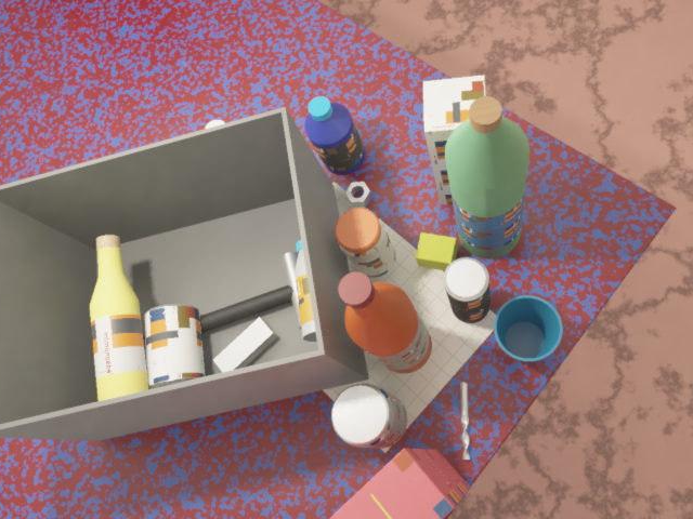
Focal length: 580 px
Is the spot at (493, 424) further away from the camera than the bottle at (384, 323)?

Yes

Please tell me the depth of the can at (173, 345) as seen from the camera. [mm] Use a full sentence.

The z-distance from the camera to the can at (173, 345) is 800 mm.

distance from camera to the spot at (53, 314)? [mm] Use a full sentence.

The z-distance from the camera to the spot at (53, 314) is 829 mm.

Distance of the can at (173, 345) relative to the bottle at (384, 323)? [mm] Use a full sentence.

A string stretched from the bottle at (384, 323) to the can at (173, 345) would measure 349 mm.

Taking 2000 mm as the threshold, is the spot at (151, 140) beyond it from the camera?

No

Which is the more faraway one, the spot at (338, 404) or the spot at (156, 228)? Use a full sentence.

Of the spot at (338, 404) and the spot at (156, 228), the camera is farther from the spot at (156, 228).

